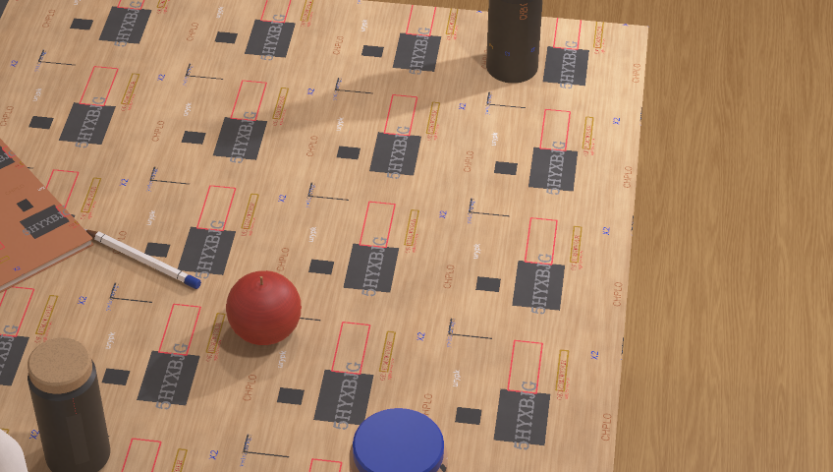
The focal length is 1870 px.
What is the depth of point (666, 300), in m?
2.937
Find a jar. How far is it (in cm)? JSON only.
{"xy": [68, 406], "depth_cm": 165.6}
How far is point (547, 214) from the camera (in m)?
1.983
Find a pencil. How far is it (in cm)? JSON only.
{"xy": [145, 259], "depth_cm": 192.1}
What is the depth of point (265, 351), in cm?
184.8
